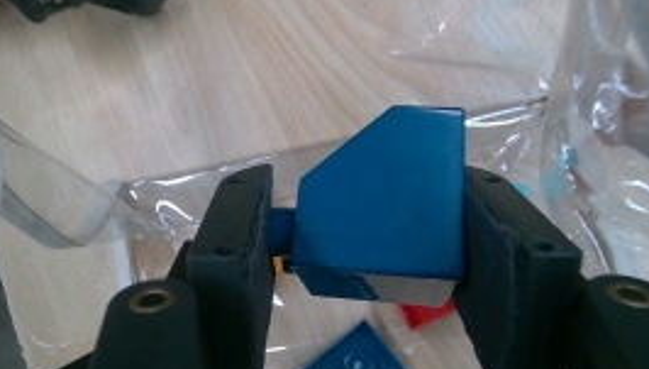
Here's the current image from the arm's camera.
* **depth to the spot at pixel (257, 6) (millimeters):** 297
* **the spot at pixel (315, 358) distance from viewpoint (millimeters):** 251
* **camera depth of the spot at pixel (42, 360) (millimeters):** 272
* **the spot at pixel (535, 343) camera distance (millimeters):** 76
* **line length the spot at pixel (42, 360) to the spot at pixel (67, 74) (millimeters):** 157
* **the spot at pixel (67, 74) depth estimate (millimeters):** 300
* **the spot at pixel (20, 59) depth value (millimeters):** 304
